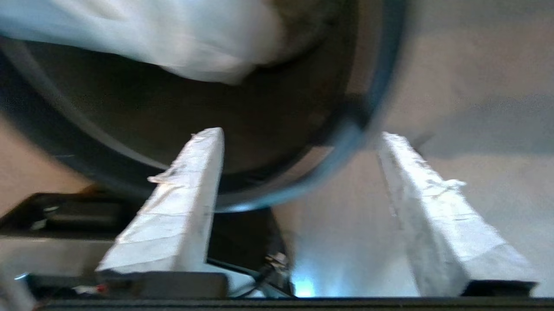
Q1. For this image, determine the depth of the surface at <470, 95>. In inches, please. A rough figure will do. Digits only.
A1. 18

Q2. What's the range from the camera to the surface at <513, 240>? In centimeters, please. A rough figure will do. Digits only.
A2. 59

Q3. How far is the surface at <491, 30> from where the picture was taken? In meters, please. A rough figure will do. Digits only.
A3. 0.40

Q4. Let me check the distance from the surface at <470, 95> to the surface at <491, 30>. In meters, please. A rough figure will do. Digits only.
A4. 0.10

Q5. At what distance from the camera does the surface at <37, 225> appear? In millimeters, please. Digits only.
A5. 396

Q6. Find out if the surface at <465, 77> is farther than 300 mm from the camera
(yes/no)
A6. yes

